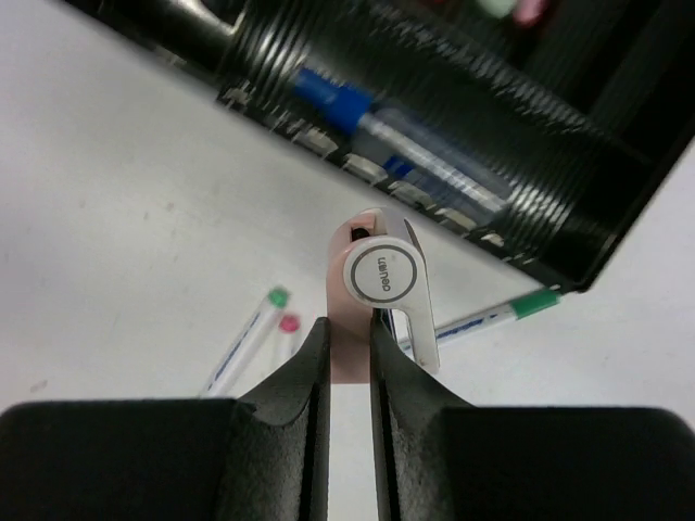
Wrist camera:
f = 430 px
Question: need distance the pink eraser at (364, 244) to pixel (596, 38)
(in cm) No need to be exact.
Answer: 21

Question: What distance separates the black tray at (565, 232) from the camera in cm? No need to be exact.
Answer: 26

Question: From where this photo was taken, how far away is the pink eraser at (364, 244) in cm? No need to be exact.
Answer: 13

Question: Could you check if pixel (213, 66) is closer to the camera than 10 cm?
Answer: No.

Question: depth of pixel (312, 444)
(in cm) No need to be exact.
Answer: 7

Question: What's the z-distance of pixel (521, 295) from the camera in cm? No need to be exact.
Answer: 28

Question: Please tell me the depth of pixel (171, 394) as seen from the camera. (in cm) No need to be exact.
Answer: 28

